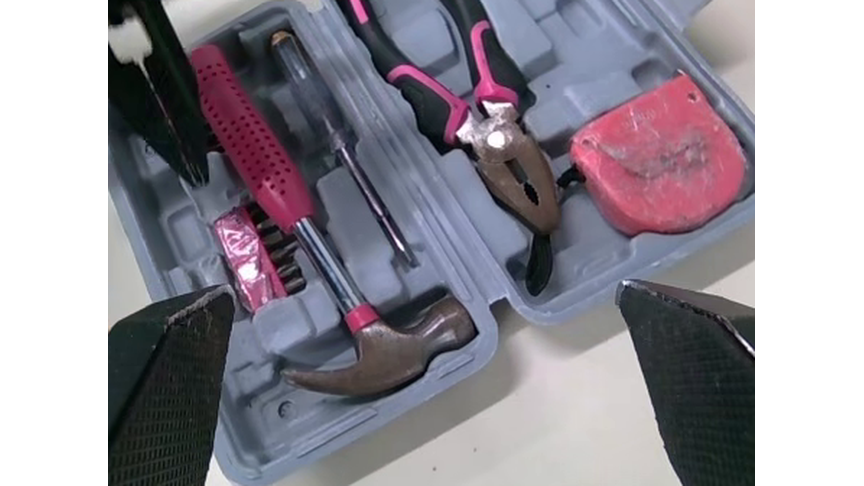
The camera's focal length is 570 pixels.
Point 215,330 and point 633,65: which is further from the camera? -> point 633,65
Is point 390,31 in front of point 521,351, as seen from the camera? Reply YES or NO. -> NO
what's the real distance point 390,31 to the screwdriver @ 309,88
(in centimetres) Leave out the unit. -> 4.8
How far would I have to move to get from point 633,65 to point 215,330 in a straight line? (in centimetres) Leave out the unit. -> 22.4
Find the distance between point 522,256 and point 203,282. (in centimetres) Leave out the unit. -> 13.7
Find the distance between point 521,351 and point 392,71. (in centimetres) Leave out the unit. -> 13.5
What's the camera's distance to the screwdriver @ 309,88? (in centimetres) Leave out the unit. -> 26.4
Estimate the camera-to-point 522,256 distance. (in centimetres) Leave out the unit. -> 23.4
